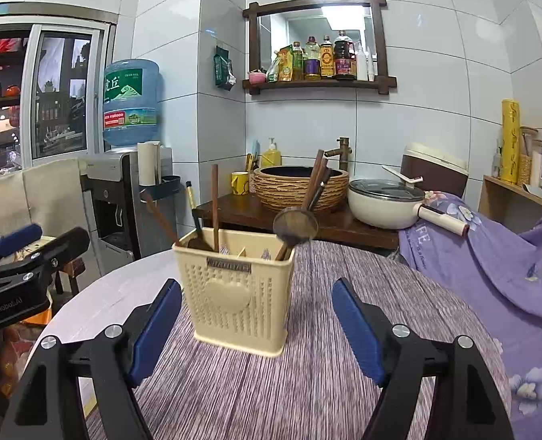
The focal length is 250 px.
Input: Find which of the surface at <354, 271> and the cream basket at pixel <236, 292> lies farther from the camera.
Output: That would be the surface at <354, 271>.
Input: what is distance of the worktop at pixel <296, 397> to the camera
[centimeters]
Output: The camera is 23.6 centimeters from the worktop at pixel <296, 397>.
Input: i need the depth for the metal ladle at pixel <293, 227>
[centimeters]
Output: 27.1 centimeters from the camera.
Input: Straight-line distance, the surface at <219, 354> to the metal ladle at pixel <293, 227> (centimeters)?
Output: Around 20.5 centimeters.
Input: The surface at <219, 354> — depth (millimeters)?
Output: 301 millimeters.
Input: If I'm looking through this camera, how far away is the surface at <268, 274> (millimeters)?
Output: About 255 millimeters from the camera.
